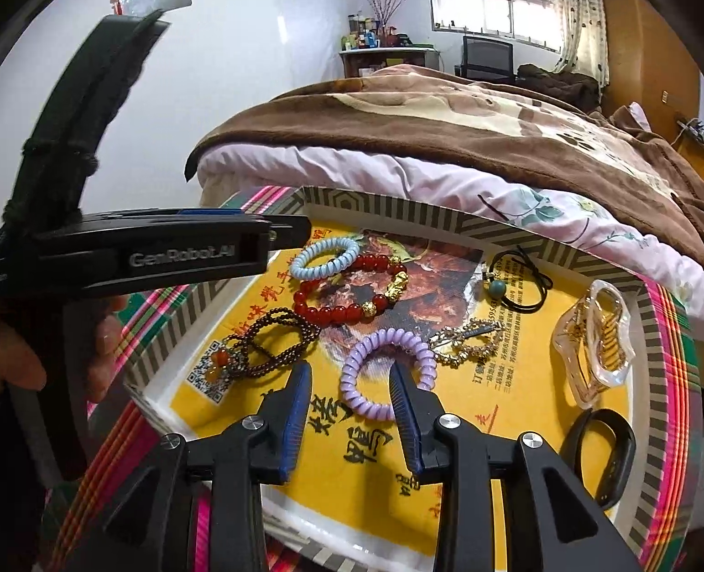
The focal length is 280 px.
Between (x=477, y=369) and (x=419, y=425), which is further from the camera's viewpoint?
(x=477, y=369)

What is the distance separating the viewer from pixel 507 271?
7.76 inches

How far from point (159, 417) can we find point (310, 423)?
96 millimetres

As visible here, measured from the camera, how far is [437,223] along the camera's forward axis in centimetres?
21.6

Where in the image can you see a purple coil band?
[387,373]

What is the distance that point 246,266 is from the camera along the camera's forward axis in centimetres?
9.4

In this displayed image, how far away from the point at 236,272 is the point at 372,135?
1.727 ft

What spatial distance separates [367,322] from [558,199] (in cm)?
40.9

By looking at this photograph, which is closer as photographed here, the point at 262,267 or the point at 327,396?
the point at 262,267

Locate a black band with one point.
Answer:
[606,453]

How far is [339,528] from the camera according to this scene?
0.099 m

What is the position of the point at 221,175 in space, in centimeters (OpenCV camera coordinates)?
(-30.5, -26.4, 57.6)

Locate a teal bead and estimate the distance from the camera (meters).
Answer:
(497, 288), 0.173 meters

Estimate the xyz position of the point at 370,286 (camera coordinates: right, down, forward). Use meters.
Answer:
(0.013, 0.000, 0.200)

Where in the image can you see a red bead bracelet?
(351, 293)

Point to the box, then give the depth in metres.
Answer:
[510,230], 0.187 metres

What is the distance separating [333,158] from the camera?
0.479 metres

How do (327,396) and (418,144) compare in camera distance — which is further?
(418,144)

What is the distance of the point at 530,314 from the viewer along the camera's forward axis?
167 millimetres

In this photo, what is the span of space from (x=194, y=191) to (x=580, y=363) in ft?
4.949

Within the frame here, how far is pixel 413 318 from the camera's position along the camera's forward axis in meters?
0.177

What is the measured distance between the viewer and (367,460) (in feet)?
0.403

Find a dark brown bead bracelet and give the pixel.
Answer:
(273, 344)
